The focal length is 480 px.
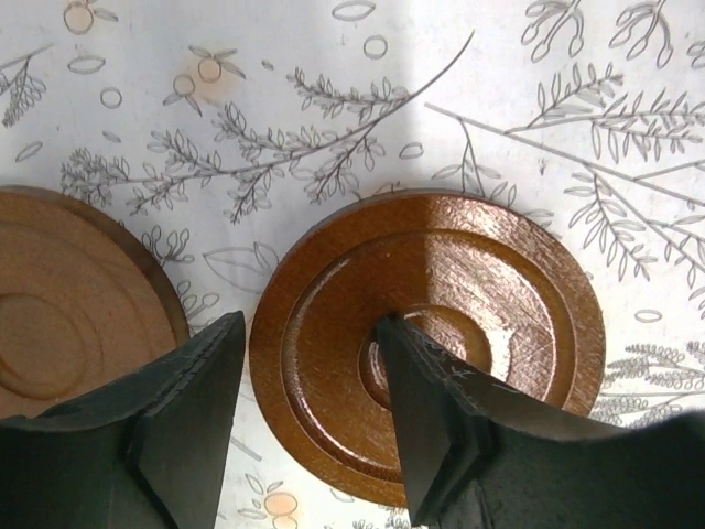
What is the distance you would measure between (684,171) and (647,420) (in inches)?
3.29

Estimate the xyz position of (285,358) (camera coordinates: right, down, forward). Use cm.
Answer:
(-2.1, 3.0, 14.9)

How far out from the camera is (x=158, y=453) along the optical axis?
0.227ft

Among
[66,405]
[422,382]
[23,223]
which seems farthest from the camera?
[23,223]

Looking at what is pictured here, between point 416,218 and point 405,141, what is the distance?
0.02 m

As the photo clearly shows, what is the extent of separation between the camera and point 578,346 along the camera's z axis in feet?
0.48

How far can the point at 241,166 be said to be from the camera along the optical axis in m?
0.14

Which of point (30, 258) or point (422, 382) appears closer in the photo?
point (422, 382)

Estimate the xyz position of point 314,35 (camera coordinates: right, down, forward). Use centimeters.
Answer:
(-1.1, -6.4, 13.2)

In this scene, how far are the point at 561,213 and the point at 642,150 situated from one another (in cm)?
2.7

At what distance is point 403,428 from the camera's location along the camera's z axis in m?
0.12

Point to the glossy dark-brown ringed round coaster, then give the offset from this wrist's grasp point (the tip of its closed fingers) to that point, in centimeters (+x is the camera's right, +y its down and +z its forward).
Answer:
(500, 276), offset (5.6, -1.7, -0.6)

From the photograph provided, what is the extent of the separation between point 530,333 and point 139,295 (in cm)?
12.2

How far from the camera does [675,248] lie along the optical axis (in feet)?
0.49

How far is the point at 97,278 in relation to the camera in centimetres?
14.3

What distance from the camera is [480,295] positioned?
5.69 inches

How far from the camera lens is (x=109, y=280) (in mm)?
143

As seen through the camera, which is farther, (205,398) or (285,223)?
(285,223)
